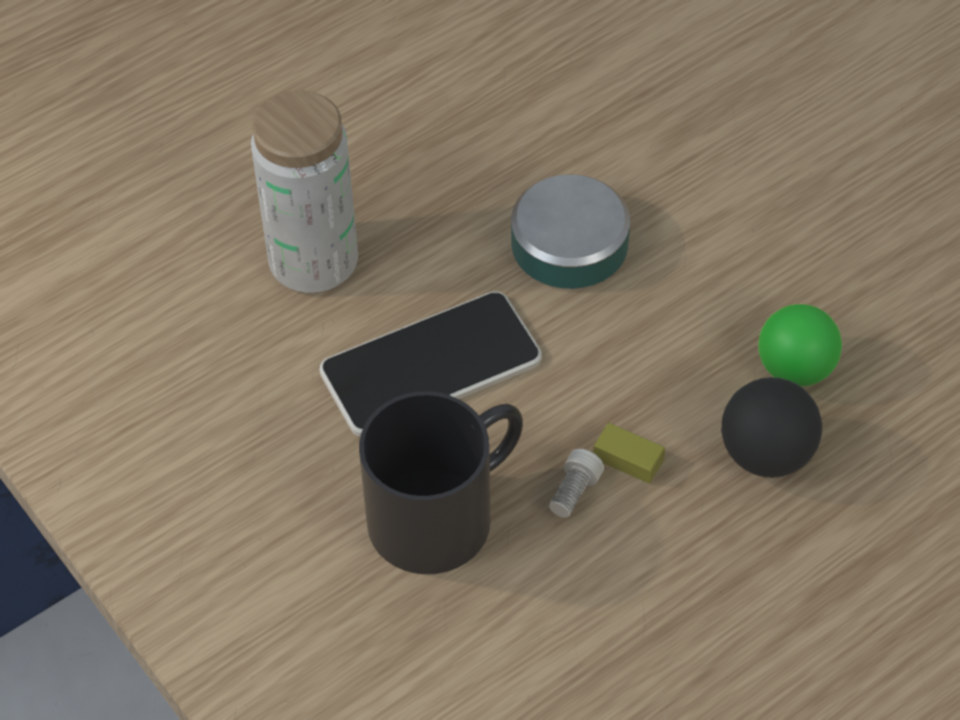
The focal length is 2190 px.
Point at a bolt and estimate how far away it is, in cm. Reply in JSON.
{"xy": [576, 480], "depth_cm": 145.2}
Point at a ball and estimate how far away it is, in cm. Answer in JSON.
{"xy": [771, 427], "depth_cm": 142.3}
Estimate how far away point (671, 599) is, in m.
1.419
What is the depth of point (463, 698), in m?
1.379
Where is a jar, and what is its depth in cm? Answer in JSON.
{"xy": [305, 190], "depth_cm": 147.1}
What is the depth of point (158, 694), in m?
2.423
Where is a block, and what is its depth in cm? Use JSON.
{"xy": [629, 453], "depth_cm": 146.5}
